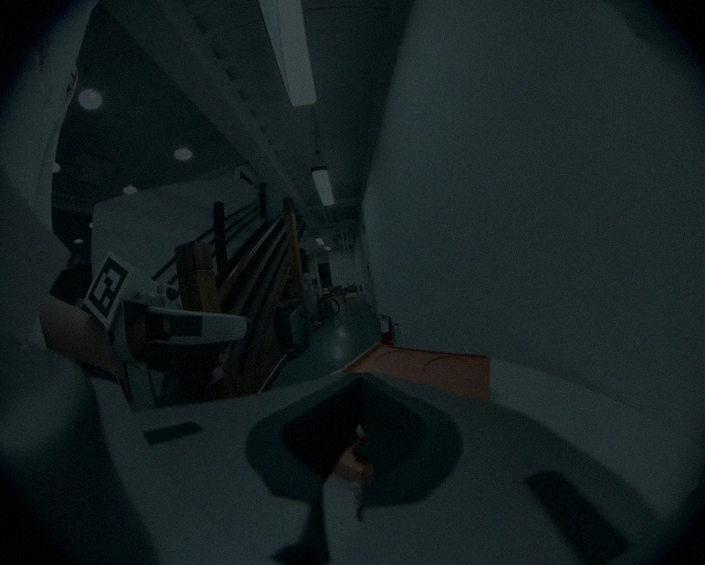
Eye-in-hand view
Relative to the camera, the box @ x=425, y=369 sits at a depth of 0.28 metres.
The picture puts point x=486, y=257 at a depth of 0.44 metres.
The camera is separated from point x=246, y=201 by 3.88 metres.
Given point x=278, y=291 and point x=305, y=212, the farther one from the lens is point x=305, y=212.
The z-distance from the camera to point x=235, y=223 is 3.16 metres.
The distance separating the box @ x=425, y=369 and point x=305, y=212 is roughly 3.77 metres.
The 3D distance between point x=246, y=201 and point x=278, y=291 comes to 3.20 metres.
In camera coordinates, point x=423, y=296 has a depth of 0.97 metres.
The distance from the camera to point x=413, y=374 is 0.28 metres.
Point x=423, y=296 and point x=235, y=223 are 3.76 metres apart.
